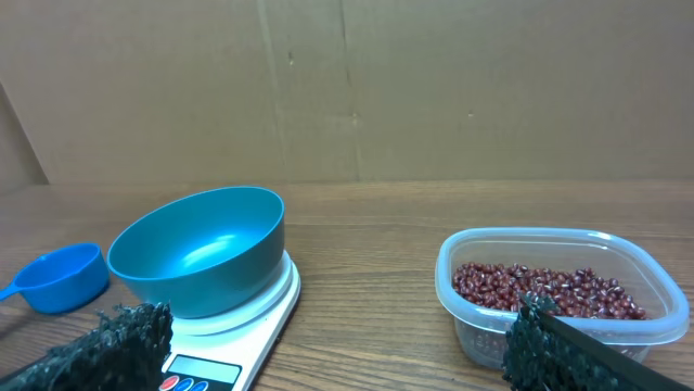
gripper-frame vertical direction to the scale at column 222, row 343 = down
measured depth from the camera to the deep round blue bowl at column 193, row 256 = 402 millimeters
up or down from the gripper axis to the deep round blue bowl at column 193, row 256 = down
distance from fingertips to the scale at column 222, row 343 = 258 millimeters
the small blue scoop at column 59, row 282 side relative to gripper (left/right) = left
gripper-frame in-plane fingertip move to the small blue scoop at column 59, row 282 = left: 319 millimeters, down: 180 millimeters
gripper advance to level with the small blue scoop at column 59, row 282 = 237 millimeters
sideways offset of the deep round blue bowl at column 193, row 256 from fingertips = left: 174 millimeters
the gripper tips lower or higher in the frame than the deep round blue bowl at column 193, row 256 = lower
